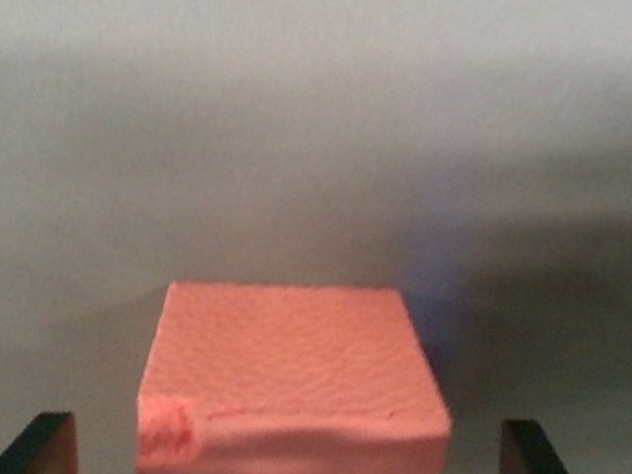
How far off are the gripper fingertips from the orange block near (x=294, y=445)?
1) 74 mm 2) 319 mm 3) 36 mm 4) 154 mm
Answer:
3) 36 mm
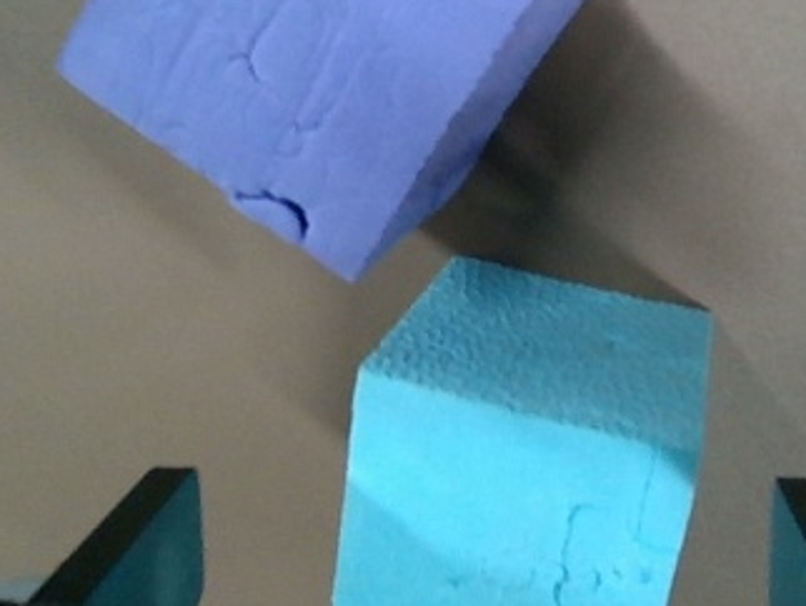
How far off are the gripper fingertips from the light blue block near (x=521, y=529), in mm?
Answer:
6 mm
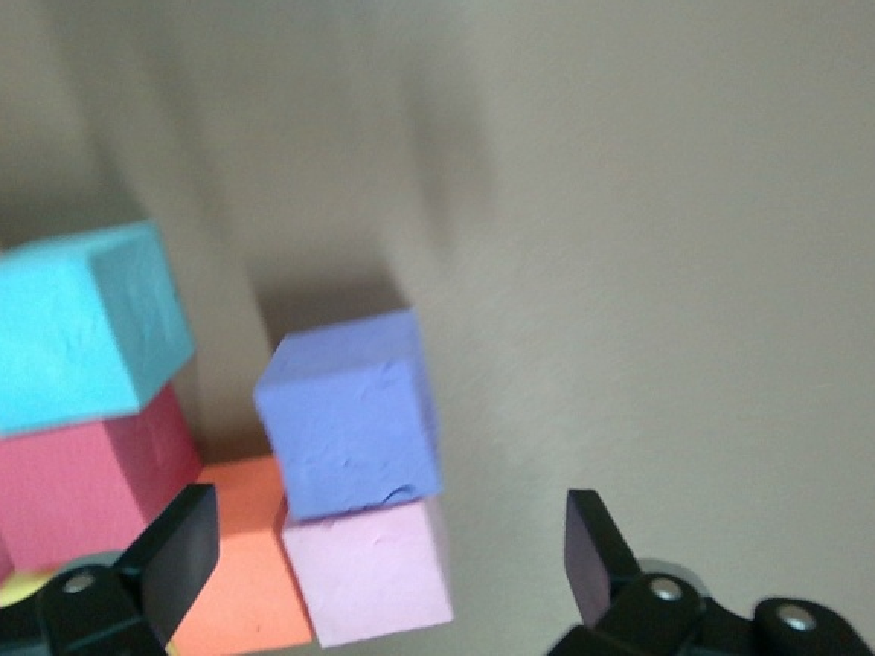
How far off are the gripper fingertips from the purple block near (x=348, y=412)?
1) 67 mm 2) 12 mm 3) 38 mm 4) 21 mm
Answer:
1) 67 mm
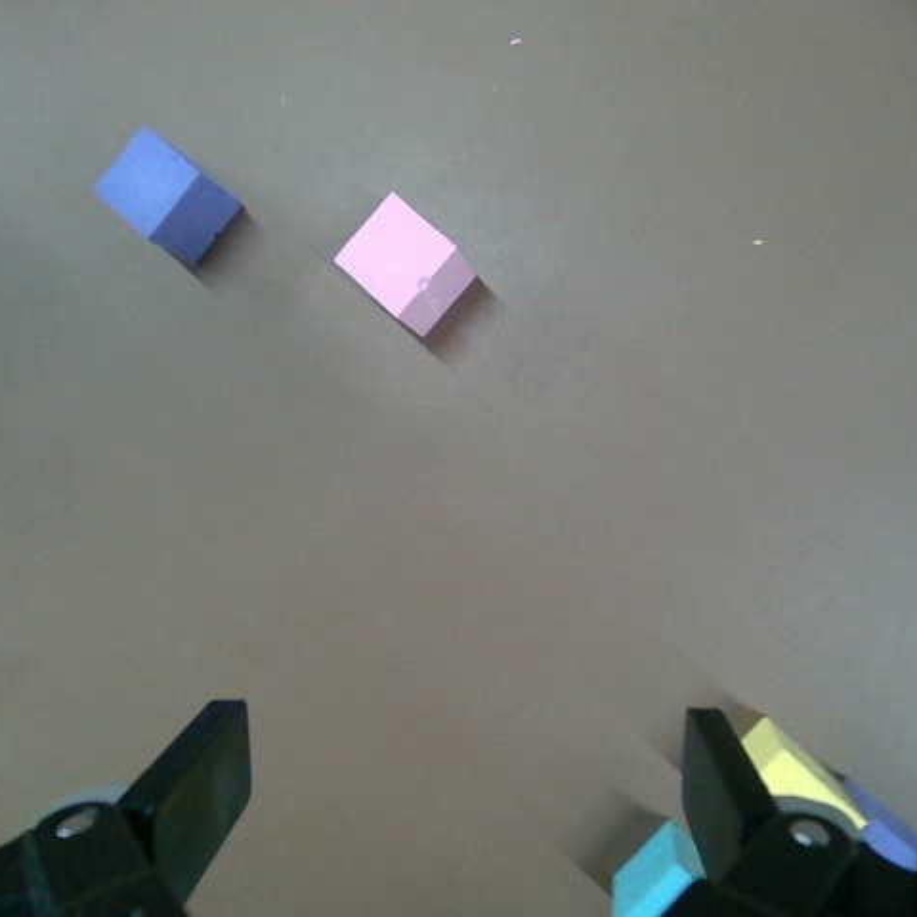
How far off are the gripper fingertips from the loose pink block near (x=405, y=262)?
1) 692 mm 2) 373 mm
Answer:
2) 373 mm
